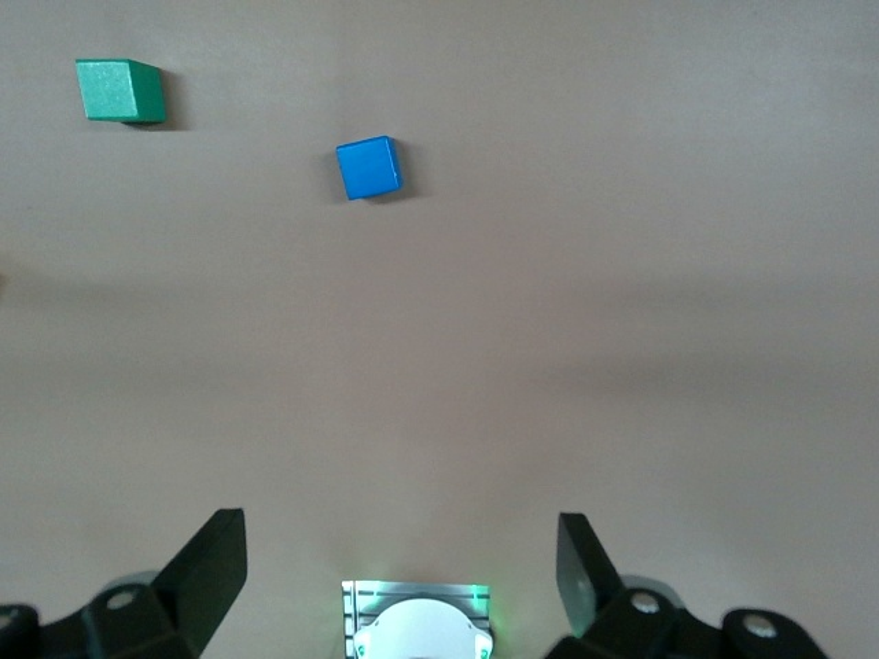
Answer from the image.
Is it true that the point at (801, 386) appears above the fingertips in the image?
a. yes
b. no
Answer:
a. yes
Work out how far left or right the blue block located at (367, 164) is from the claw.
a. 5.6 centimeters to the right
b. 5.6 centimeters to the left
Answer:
b. 5.6 centimeters to the left
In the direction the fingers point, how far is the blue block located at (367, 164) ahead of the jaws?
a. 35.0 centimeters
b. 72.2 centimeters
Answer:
a. 35.0 centimeters
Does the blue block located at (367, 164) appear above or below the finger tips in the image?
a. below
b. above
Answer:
b. above
